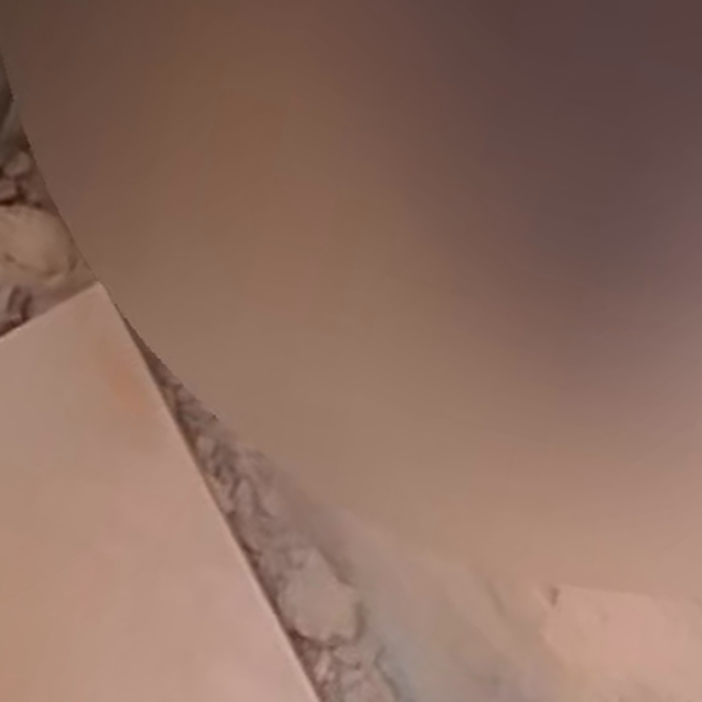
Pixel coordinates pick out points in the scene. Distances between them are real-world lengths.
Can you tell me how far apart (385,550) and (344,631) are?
0.038m

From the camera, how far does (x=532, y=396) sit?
51.9 cm

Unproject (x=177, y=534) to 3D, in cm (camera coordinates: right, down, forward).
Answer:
(-7.2, 7.8, 55.4)

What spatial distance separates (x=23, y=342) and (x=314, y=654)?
0.644 feet

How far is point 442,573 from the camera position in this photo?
527 mm

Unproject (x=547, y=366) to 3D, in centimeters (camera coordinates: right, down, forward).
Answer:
(8.1, 0.7, 52.2)

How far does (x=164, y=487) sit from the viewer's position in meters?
0.562

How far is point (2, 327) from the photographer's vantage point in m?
0.641

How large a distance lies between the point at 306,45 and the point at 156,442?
18.4 centimetres

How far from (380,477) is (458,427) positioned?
1.71 inches

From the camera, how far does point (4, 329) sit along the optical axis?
64.0cm

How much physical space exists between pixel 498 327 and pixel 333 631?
0.145 m

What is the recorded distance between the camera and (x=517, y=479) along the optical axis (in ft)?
1.680

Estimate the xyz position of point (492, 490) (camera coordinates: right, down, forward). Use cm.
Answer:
(5.8, 5.7, 51.6)

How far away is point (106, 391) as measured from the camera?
0.583 metres

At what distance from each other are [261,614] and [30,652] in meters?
0.098

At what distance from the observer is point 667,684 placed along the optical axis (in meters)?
0.478

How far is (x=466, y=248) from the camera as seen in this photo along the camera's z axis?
1.753 ft
